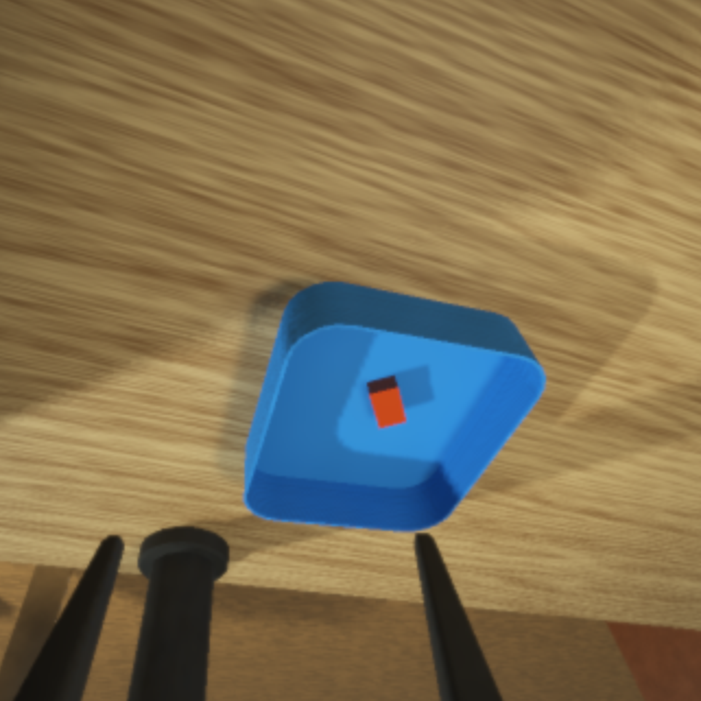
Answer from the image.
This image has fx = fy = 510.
Q1. Looking at this photo, is the tray at pixel (337, 422) farther from the camera than point (31, 291)? Answer yes or no.
A1. Yes

Q2. I'd like the distance from the camera to the block at pixel (387, 402).
A2. ~38.5 cm

Q3. Is point (287, 53) or point (592, 367) the nearer one?
A3. Point (287, 53)

Q4. Point (581, 448) vs point (464, 116), which is nearer the lens?
A4. Point (464, 116)

Q5. how far is it the block at pixel (387, 402) to point (464, 116)
A5. ~19.7 cm

Q6. How far back from the lens is point (365, 252)?
A6. ~32.2 cm

Q7. From the camera, how far is point (232, 226)?
A7. ~29.8 cm

Q8. Checking: how far is the tray at pixel (337, 422) from point (592, 367)?
A8. ~20.4 cm

